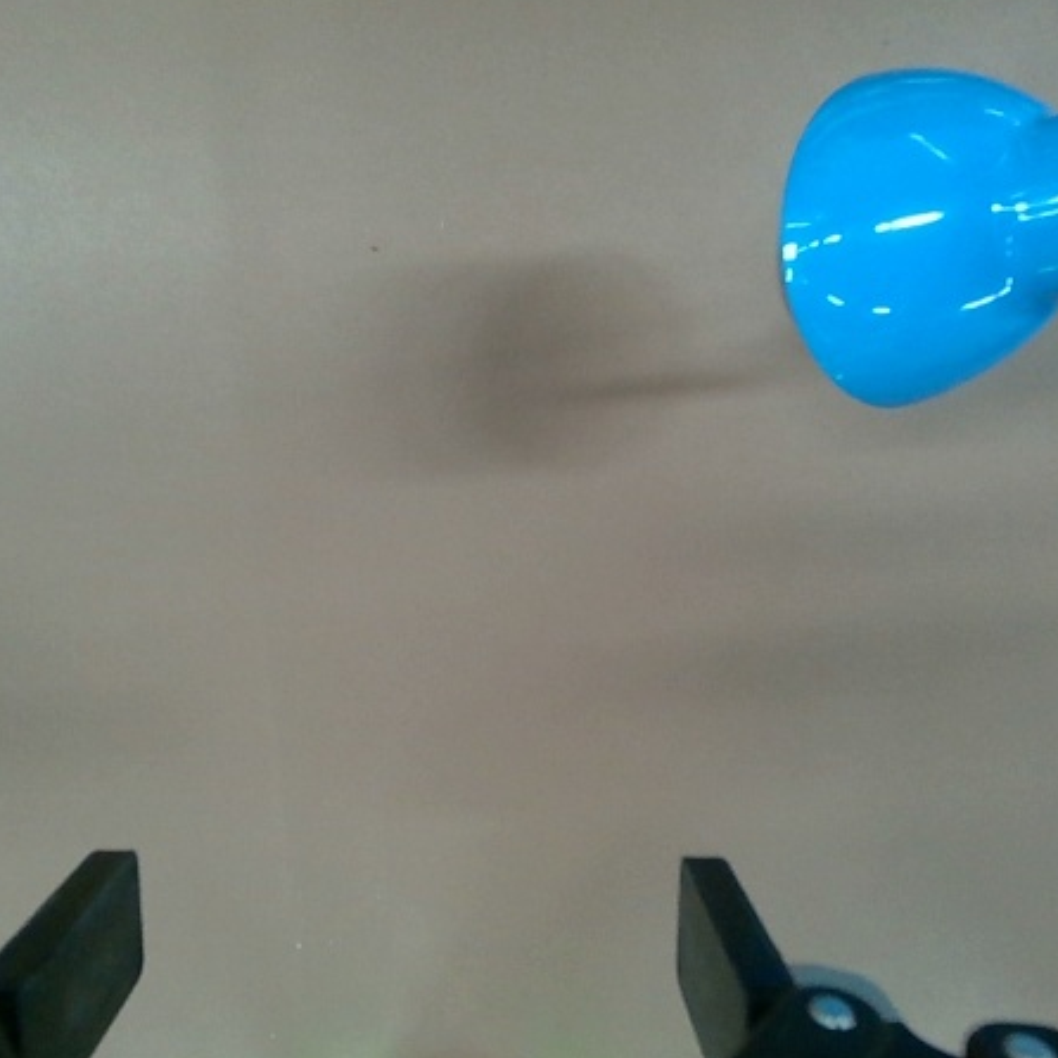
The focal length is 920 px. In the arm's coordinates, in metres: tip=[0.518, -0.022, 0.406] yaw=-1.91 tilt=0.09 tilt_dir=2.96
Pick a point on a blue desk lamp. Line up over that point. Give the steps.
Blue desk lamp: at (950, 207)
Where the gripper would land: (443, 504)
Error right in the image ≈ 0.164 m
Error up in the image ≈ 0.134 m
Image right, in the arm's axes = (cos(yaw), sin(yaw)) = (cos(-1.91), sin(-1.91)) = (-0.333, -0.943)
Image up, in the arm's axes = (-sin(yaw), cos(yaw)) = (0.943, -0.333)
Move = error right * image right + error up * image up = 0.164 * (-0.333, -0.943) + 0.134 * (0.943, -0.333) = (0.072, -0.199) m
Goal = tip + move = (0.518, -0.022) + (0.072, -0.199) = (0.590, -0.221) m
Distance to move = sqrt(0.072^2 + (-0.199)^2) = 0.212 m
Lined up to begin with (within 0.02 m)? 0.212 >= 0.02, so no
